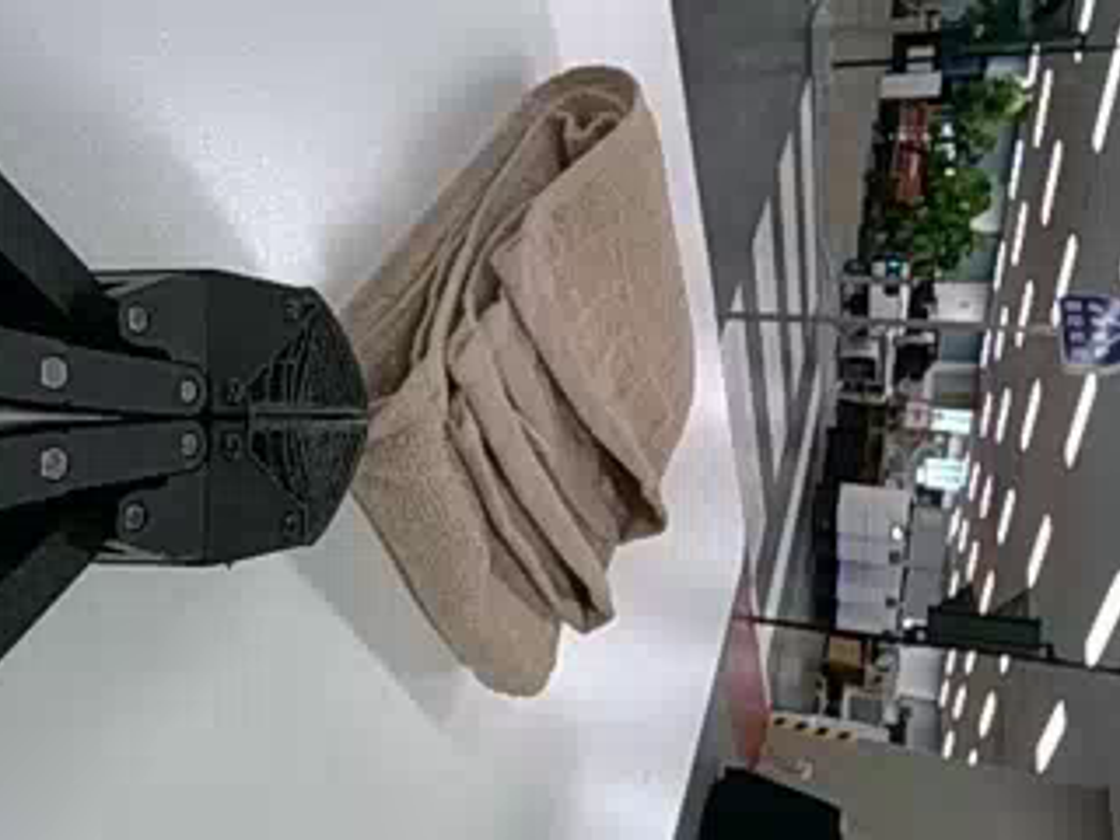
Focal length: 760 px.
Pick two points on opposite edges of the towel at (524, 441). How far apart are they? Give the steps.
Real size ≈ 26.1 cm
Edge pixels: (505, 122), (539, 688)
Apparent size = √((539 − 505)² + (688 − 122)²) = 567 px
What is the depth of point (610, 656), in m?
0.541
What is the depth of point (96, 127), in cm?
20.0
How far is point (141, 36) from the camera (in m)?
0.204
